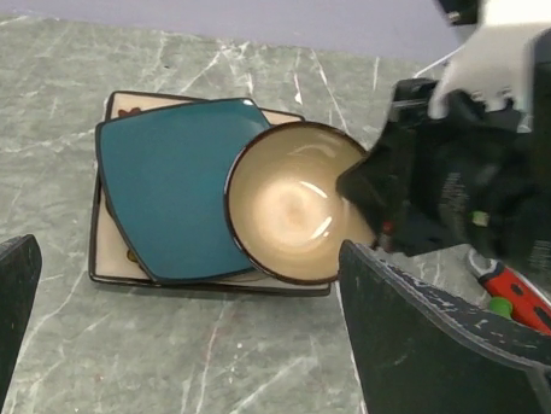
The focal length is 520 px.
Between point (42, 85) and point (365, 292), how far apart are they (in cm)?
49.3

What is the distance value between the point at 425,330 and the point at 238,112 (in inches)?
17.83

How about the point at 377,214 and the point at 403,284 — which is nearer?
the point at 403,284

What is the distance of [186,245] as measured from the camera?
436 millimetres

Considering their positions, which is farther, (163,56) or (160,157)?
(163,56)

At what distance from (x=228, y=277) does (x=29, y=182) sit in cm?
20.3

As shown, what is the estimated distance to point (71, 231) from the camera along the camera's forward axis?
0.44 meters

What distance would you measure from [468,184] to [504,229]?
28 mm

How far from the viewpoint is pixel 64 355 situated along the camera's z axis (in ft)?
1.28

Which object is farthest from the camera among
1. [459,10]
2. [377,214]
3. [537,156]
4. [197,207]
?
[197,207]

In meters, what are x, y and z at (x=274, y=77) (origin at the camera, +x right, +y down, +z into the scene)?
(-0.003, -0.155, 0.624)

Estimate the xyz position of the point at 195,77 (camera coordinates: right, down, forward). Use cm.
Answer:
(-9.2, -14.8, 58.6)

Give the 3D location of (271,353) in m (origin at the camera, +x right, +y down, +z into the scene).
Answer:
(-0.005, 0.122, 0.445)

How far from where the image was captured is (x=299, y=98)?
0.62m

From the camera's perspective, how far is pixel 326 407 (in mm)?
435

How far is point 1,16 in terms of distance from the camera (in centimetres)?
54.7

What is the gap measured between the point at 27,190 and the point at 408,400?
431 millimetres

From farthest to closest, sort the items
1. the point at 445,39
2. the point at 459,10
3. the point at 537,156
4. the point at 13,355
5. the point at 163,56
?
the point at 445,39
the point at 163,56
the point at 459,10
the point at 537,156
the point at 13,355

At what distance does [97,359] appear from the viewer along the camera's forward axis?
15.60 inches

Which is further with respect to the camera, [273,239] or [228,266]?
[228,266]

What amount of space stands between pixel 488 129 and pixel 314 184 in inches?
6.08

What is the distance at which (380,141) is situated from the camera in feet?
1.07

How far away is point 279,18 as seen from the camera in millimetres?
628
